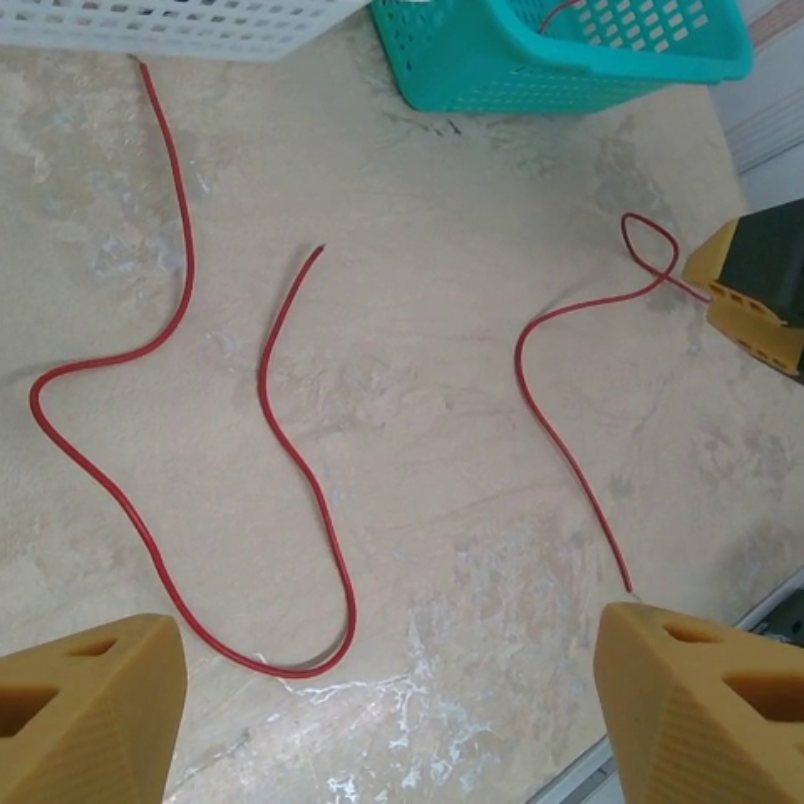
(1) Considering only horizontal position, should the white basket located at [211, 29] be moved right or left to be centred in the frame?
Solution: Right
(2) Which way along the image's horizontal axis does the teal basket located at [461, 54] need to go to meet the white basket located at [211, 29]? Reply with left or right.
Solution: Left
(3) would the gripper's fingertips end up beyond the teal basket located at [461, 54] after going 60 cm forward?
Solution: Yes
